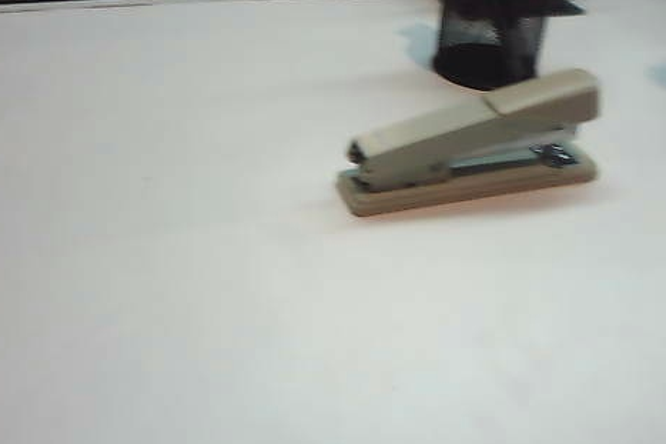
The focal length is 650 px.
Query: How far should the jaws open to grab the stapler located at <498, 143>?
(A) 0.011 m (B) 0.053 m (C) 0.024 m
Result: (B) 0.053 m
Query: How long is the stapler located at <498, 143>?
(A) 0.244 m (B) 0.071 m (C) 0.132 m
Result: (C) 0.132 m
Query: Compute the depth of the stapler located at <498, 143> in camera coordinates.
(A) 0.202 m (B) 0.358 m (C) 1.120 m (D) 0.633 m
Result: (B) 0.358 m
